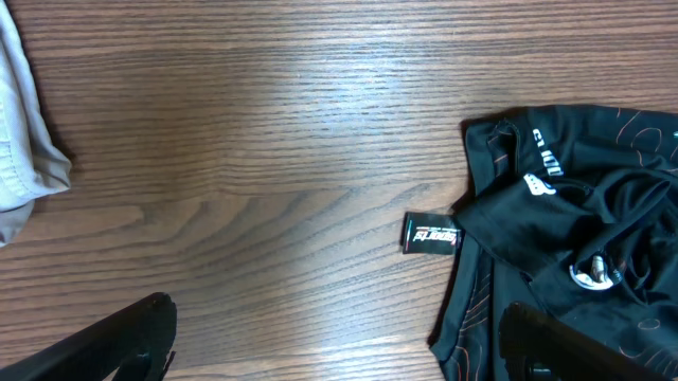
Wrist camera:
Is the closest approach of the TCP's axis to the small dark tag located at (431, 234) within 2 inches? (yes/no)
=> no
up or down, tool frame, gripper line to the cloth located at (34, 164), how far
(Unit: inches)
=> up by 0.3 inches
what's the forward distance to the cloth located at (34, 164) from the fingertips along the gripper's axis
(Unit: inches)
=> ~3.5 inches
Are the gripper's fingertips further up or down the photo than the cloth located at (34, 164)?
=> down
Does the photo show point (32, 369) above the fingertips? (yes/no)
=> no
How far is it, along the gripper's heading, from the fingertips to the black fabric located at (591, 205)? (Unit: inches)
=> ~5.0 inches
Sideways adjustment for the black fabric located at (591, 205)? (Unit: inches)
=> right by 6.5 inches
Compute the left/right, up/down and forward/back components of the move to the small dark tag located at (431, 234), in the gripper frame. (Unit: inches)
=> right by 2.6 inches, then down by 2.5 inches, then forward by 5.4 inches
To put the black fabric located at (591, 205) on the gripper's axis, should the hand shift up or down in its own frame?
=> down
